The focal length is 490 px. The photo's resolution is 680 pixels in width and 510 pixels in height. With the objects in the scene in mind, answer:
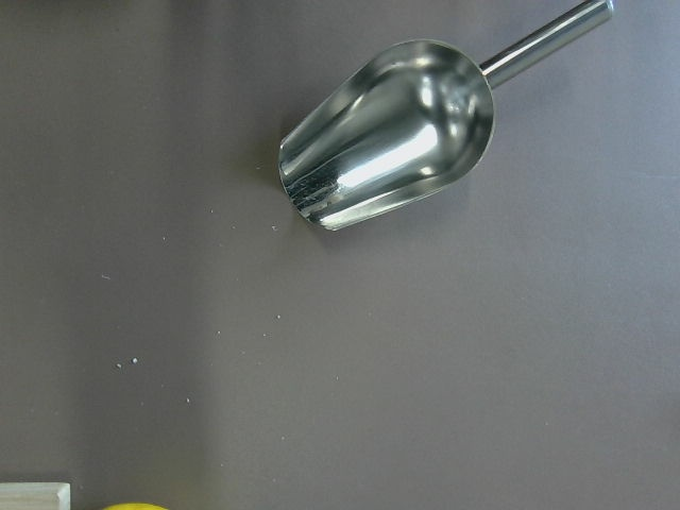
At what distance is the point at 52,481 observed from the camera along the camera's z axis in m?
0.335

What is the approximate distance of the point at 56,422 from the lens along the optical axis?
13.18 inches

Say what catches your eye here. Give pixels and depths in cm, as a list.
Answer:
- metal scoop (388, 132): 33.2 cm

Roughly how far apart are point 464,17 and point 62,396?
1.287 ft

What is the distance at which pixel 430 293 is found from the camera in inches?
14.28

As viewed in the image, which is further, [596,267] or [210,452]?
[596,267]

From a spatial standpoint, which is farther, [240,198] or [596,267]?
[596,267]

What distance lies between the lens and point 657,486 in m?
0.386

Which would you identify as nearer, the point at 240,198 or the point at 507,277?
the point at 240,198

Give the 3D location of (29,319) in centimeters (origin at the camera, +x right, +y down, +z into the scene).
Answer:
(-21.1, 4.5, 33.1)

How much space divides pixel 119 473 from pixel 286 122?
0.890 feet

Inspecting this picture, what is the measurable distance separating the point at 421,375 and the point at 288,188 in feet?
0.549

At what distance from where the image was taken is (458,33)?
361mm

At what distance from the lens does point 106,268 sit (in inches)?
13.25

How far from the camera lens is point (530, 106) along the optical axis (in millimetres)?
369

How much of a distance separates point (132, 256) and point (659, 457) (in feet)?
1.406

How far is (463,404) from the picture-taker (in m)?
0.367

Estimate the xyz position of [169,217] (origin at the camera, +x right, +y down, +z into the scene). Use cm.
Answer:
(-11.9, -2.5, 34.1)
